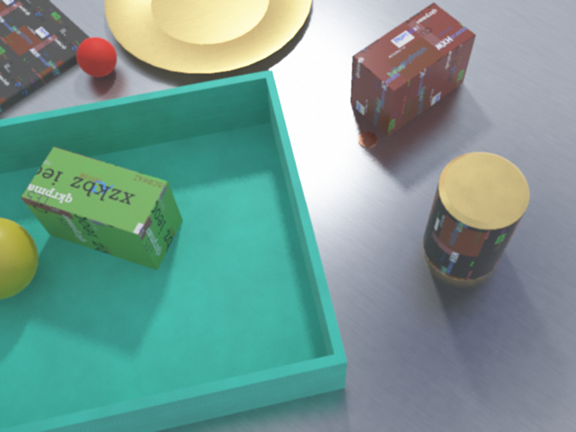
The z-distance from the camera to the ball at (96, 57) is 73.3cm.
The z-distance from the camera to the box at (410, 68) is 65.7cm.
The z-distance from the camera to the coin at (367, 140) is 70.6cm.
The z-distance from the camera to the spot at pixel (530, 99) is 72.4cm.
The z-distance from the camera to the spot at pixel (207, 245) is 65.4cm.
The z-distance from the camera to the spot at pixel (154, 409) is 51.8cm.
